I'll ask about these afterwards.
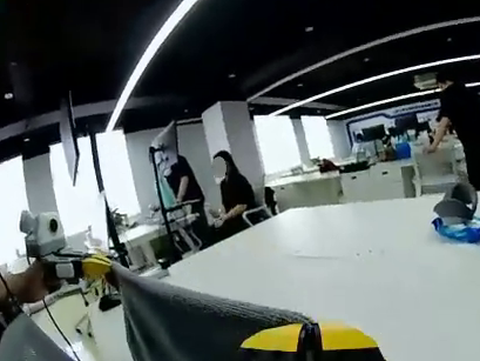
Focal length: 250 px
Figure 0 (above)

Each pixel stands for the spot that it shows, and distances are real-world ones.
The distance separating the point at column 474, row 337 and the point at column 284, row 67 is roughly four hundred fifty-one centimetres.
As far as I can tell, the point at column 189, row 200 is two hundred twenty-eight centimetres from the camera.
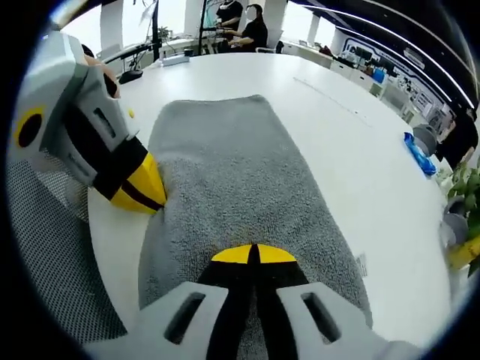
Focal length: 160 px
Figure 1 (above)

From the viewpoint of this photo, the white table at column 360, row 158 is twenty-two centimetres away.
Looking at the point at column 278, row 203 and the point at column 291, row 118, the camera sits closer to the point at column 278, row 203.
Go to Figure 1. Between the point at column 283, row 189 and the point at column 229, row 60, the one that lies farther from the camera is the point at column 229, row 60.
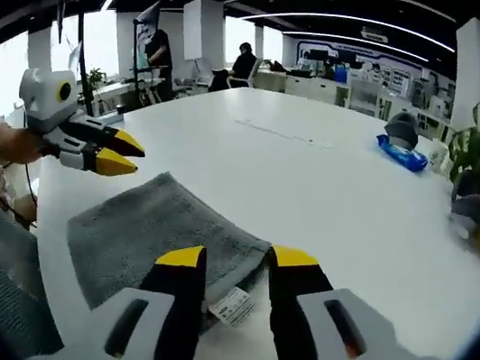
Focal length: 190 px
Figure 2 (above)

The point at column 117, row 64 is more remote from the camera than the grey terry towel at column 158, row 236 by two hundred eighty-two centimetres.
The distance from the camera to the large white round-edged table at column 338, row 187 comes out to thirty centimetres.
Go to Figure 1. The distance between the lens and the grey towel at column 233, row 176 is fifteen centimetres.
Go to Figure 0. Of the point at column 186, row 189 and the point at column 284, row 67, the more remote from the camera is the point at column 284, row 67.
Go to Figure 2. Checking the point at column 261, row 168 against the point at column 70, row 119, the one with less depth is the point at column 70, row 119.
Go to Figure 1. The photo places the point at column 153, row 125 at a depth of twenty-one centimetres.
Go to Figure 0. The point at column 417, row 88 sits four hundred fifty-nine centimetres from the camera.
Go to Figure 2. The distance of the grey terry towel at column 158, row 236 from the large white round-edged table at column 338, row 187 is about twenty-eight centimetres.
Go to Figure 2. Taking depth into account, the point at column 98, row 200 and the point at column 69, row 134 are twelve centimetres apart.
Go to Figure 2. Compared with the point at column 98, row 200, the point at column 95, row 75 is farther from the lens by one hundred seventy-five centimetres.
